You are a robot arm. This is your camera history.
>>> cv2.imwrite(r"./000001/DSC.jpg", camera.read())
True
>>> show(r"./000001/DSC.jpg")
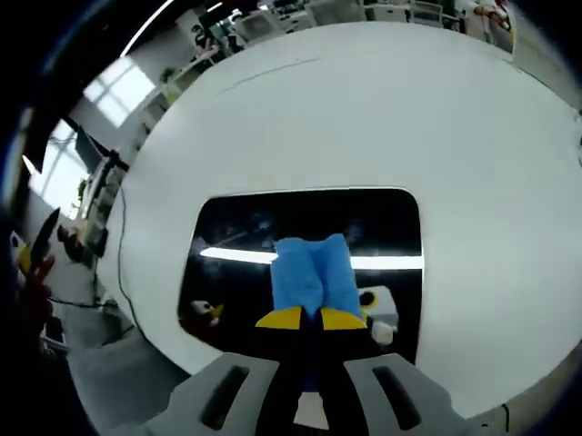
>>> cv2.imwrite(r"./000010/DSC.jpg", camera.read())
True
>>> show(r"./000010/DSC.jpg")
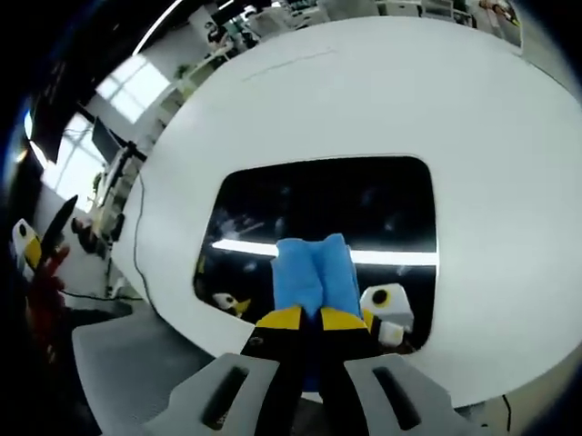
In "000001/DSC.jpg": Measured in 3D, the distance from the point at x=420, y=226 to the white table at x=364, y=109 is 6.4 inches.
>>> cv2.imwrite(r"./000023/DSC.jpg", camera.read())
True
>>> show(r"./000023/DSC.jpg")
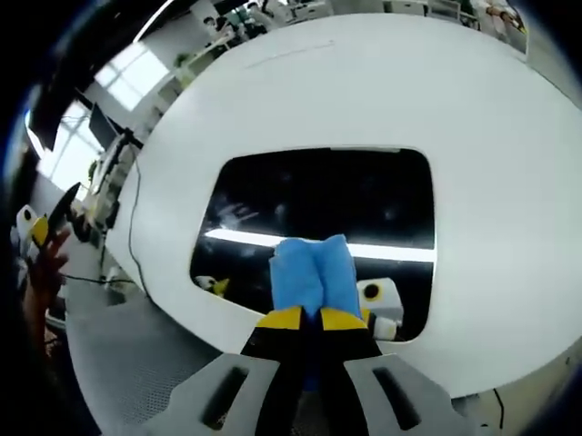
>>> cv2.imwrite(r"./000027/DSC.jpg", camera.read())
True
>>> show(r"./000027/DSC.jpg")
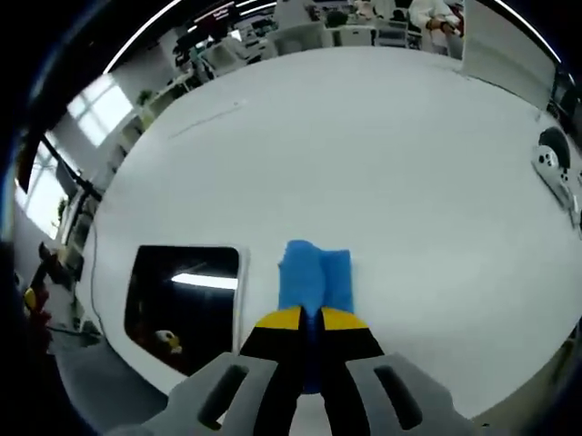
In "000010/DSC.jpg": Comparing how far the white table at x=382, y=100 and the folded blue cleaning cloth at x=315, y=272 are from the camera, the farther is the white table.
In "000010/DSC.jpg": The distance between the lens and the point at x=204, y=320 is 6.5 inches.
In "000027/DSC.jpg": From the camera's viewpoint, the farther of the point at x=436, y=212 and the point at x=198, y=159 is the point at x=198, y=159.
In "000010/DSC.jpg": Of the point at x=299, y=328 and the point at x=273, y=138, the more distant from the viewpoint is the point at x=273, y=138.
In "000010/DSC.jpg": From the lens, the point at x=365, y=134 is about 7.0 inches away.
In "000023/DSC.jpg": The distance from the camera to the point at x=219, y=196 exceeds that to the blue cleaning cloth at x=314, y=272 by 3.7 inches.
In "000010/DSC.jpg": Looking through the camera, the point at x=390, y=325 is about 4.1 inches away.
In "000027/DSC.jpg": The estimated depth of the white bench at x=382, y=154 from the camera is 8.6 inches.
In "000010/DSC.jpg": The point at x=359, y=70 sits 9.4 inches from the camera.
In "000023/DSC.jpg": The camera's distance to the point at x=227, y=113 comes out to 11.7 inches.
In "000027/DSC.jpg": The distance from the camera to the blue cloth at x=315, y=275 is 4.5 inches.
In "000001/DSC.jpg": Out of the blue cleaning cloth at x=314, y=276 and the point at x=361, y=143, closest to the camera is the blue cleaning cloth at x=314, y=276.
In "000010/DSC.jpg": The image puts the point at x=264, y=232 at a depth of 6.8 inches.
